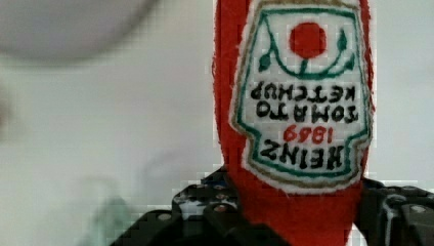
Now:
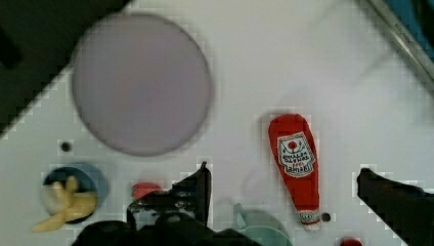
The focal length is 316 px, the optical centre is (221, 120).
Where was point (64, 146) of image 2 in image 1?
out of view
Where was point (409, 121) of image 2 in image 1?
out of view
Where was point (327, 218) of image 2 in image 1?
out of view
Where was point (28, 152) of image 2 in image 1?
out of view
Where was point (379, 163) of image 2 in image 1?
out of view
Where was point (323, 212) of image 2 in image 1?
out of view
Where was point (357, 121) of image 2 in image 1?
out of view
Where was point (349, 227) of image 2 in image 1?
out of view
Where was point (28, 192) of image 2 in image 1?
out of view
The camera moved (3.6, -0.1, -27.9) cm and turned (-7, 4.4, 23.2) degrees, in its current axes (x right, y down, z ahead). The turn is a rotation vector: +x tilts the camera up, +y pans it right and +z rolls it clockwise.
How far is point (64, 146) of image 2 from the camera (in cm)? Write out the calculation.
Same point in image 1: out of view, so can't triangulate
Depth by eye ≈ 55.4 cm
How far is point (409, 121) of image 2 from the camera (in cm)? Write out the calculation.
Same point in image 1: out of view, so can't triangulate
Depth by eye ≈ 56.5 cm
